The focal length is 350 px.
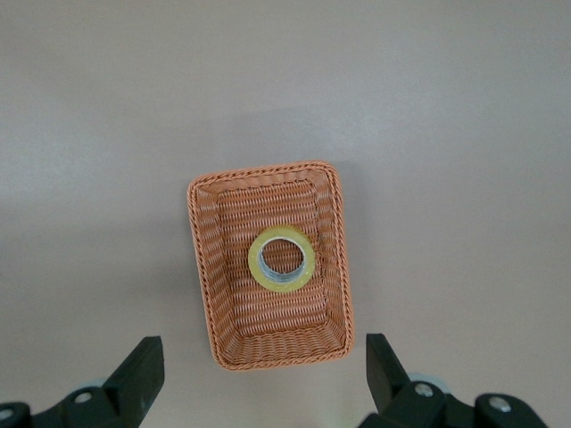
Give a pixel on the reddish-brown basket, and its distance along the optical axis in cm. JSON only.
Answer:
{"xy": [201, 267], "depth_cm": 57.0}

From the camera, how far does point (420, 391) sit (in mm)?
103

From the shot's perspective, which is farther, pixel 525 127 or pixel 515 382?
pixel 515 382

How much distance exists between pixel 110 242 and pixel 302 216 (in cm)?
35.1

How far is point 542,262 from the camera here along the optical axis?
0.617 metres

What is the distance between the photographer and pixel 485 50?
0.567 meters

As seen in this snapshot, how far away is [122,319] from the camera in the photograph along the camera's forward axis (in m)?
0.642

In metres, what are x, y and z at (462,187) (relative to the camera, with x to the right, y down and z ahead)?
(0.306, -0.048, 0.600)

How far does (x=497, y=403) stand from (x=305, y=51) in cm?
57.8

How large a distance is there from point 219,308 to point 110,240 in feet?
0.771

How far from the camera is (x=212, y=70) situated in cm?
57.8

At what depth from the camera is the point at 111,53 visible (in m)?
0.576

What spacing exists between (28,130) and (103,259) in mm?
257

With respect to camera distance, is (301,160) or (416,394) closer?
(416,394)

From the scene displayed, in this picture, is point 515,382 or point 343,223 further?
point 515,382

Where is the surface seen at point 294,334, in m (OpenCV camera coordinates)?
(0.013, 0.221, 0.637)

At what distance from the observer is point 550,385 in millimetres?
650

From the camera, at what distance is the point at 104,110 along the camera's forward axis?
0.590 m
